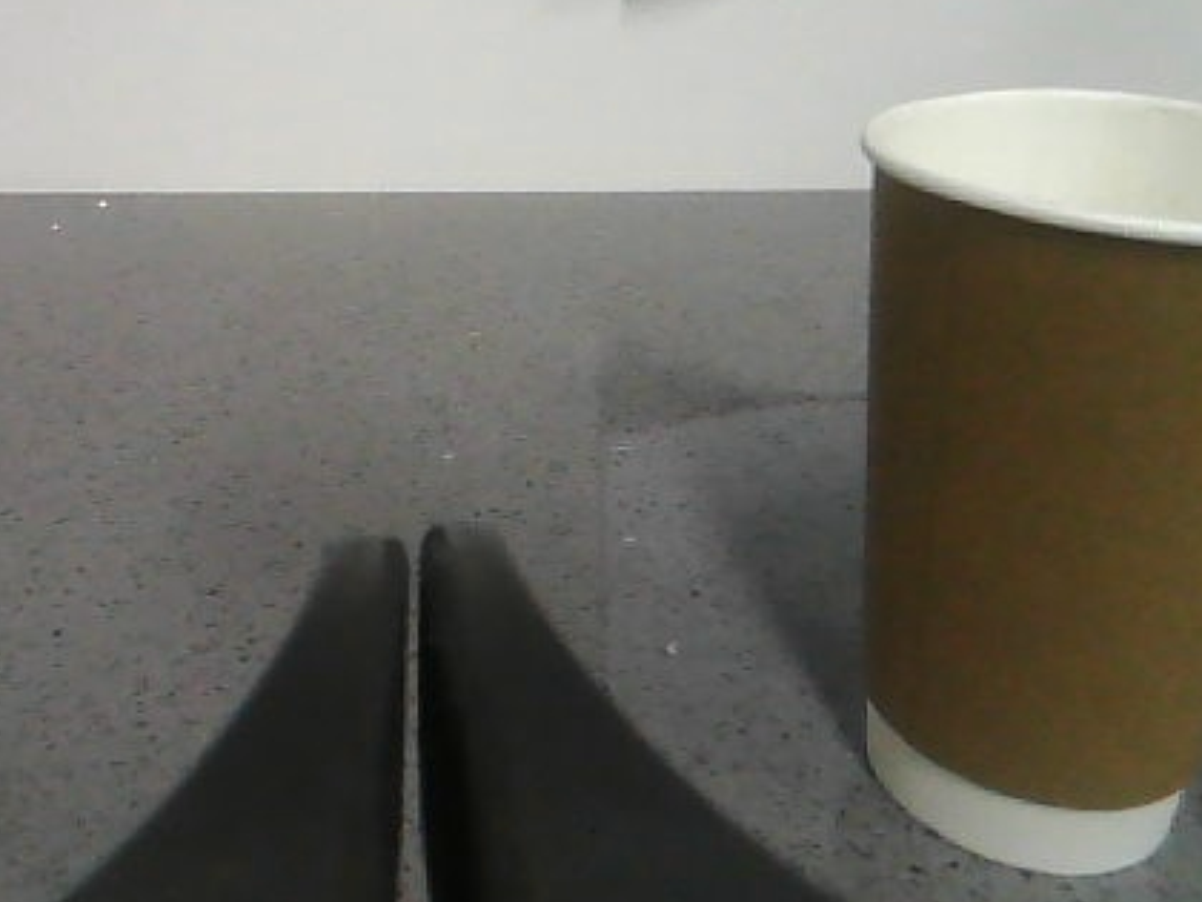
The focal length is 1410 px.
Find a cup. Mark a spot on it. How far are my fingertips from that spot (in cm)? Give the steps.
Where the fingertips would meet: pixel (406, 623), depth ≈ 12.0 cm
Cup: pixel (1088, 473), depth ≈ 23.1 cm
Forward = object depth - fingertip depth = 23.1 - 12.0 = 11.1 cm
Right of the fingertips ≈ 11.1 cm
Down from the fingertips ≈ 0.3 cm
Total distance = √(forward² + right² + down²) = √(11.1² + 11.1² + 0.3²) = 15.7 cm
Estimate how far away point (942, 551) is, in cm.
25.4
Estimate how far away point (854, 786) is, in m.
0.28
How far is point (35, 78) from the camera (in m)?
0.64
